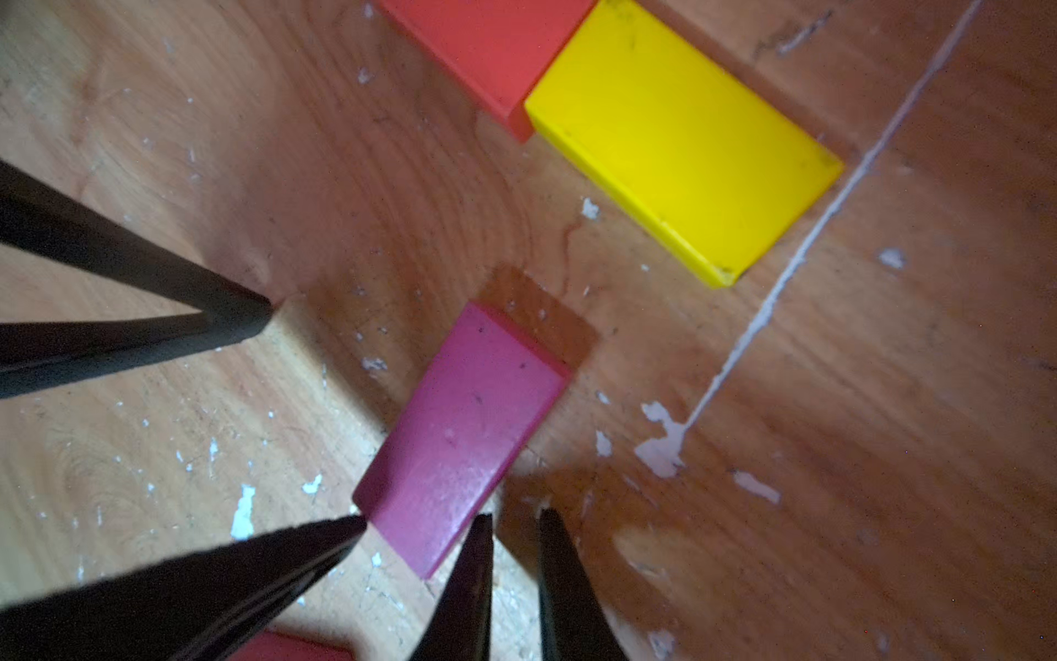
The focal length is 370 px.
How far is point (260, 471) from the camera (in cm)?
13.3
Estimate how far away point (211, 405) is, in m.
0.139
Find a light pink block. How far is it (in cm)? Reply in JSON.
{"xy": [490, 389], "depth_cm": 8.6}
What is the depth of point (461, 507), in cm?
8.8
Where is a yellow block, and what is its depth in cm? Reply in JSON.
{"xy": [713, 171], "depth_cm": 7.5}
